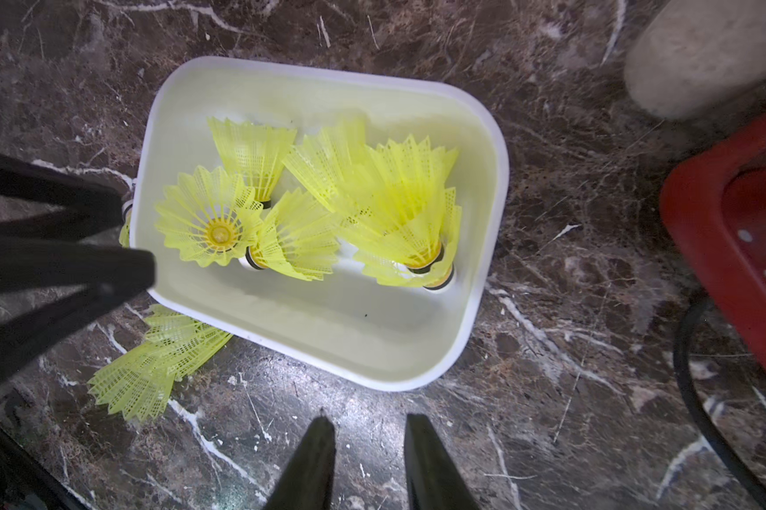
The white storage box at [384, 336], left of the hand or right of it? For alignment with the white storage box at [384, 336], the direction of travel is right.
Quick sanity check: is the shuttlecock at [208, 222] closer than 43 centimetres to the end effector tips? yes
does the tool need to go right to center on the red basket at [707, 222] yes
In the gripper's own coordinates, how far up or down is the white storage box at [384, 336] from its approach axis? For the arm to point straight at the white storage box at [384, 336], its up/down shift in the gripper's frame is 6.3 centimetres down.
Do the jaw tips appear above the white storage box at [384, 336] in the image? No.
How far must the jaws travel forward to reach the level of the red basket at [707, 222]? In the pointing direction, the distance still to close between the jaws and the red basket at [707, 222] is 8.6 centimetres.
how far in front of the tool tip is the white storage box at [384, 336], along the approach The remaining forward travel before the fingers are even with the white storage box at [384, 336] is 11.9 centimetres.
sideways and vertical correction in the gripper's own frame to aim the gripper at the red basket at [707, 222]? The alignment correction needed for the red basket at [707, 222] in the gripper's own frame is 17.6 centimetres right and 3.6 centimetres up.
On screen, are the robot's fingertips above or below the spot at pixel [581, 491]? The robot's fingertips appear above the spot at pixel [581, 491] in the picture.
